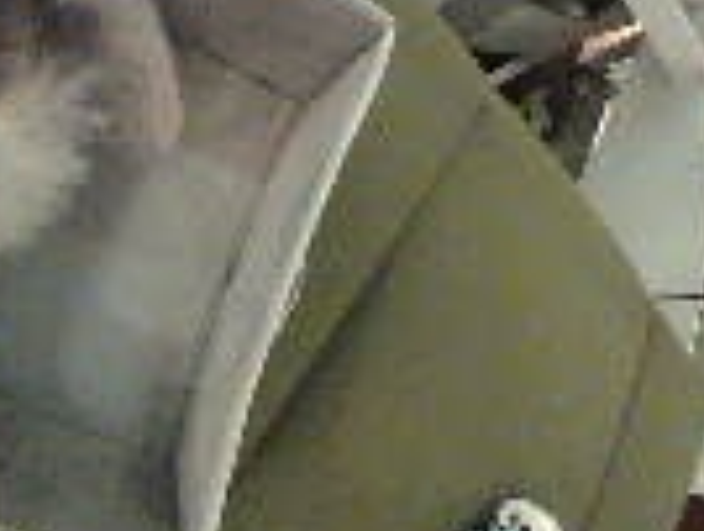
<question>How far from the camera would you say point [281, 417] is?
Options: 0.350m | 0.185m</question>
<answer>0.350m</answer>
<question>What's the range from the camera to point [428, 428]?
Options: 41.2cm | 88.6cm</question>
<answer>41.2cm</answer>
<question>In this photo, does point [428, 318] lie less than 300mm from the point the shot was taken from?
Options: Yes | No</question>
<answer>No</answer>
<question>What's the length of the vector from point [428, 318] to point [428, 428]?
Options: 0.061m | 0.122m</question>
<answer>0.122m</answer>
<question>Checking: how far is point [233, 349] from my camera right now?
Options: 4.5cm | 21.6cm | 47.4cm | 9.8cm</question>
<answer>21.6cm</answer>
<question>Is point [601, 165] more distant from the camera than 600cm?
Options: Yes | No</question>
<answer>No</answer>
